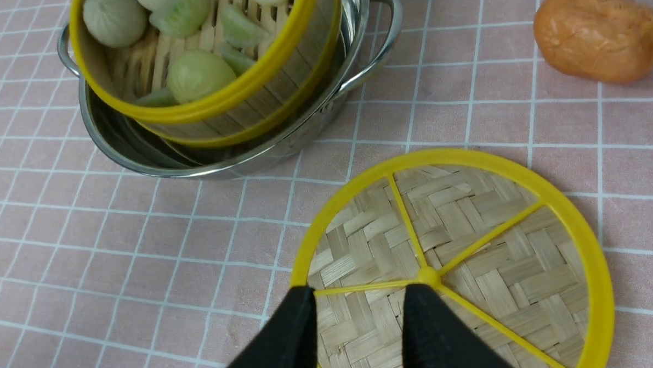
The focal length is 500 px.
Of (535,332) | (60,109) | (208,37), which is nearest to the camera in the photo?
(535,332)

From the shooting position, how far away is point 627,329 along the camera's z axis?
316 millimetres

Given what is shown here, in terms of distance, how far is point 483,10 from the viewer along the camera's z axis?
45.6 cm

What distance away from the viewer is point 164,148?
0.463 metres

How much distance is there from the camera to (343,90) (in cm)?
39.2

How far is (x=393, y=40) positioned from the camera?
37.5cm

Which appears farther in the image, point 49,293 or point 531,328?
point 49,293

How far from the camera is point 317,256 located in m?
0.395

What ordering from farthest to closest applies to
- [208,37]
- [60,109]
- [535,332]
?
[60,109], [208,37], [535,332]

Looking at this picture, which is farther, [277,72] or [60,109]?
[60,109]

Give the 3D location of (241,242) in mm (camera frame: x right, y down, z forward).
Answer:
(-76, 52, 446)

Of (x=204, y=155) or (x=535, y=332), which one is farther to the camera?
(x=204, y=155)

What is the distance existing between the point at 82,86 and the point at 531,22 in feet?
1.331

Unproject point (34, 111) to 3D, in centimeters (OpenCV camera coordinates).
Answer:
(-36.0, -8.9, 62.9)

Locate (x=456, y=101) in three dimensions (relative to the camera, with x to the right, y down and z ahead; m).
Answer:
(0.112, -0.071, 0.429)

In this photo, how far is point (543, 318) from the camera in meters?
0.314

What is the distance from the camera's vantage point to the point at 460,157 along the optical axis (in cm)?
38.9

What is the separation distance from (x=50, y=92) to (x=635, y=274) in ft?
2.139

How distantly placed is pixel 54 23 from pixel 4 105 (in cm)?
12.8

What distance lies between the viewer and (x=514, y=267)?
33.1 cm

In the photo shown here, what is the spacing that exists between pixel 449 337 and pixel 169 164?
15.10 inches

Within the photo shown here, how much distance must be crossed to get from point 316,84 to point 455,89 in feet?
0.410

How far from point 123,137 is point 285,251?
183mm
